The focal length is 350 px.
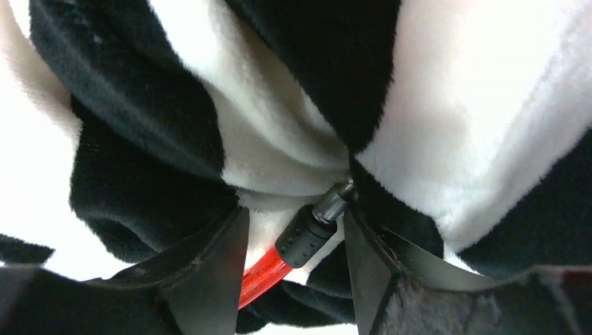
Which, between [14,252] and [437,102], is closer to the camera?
[437,102]

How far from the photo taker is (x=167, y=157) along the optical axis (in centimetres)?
10.1

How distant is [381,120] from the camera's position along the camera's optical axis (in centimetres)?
8.1

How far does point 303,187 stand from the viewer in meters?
0.12

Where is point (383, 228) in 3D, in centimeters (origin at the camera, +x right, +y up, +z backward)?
(2.8, -1.9, -11.0)

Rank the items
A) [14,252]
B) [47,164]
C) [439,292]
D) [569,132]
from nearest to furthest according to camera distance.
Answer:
[439,292], [569,132], [47,164], [14,252]

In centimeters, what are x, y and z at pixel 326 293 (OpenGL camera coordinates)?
(1.3, -5.4, -14.8)

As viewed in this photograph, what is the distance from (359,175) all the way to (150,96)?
61 mm

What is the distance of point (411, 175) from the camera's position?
0.304 ft

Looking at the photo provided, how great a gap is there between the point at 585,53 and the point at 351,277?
0.315ft

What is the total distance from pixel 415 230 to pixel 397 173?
0.03 meters

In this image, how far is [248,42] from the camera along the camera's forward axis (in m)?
0.08

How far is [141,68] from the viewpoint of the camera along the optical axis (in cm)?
8.4

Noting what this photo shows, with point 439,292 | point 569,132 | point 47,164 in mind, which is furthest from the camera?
point 47,164

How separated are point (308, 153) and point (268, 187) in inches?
0.77

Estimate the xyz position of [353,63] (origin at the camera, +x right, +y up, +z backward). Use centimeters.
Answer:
(1.2, 2.2, -7.4)

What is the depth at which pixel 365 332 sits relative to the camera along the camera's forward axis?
0.341 ft

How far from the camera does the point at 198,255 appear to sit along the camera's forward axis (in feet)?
0.29

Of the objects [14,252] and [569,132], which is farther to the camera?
[14,252]

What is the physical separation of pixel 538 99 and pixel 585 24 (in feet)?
0.05

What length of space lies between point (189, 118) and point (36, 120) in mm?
42

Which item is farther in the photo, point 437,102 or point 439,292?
point 437,102

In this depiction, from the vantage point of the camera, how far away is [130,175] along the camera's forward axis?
10.6 cm
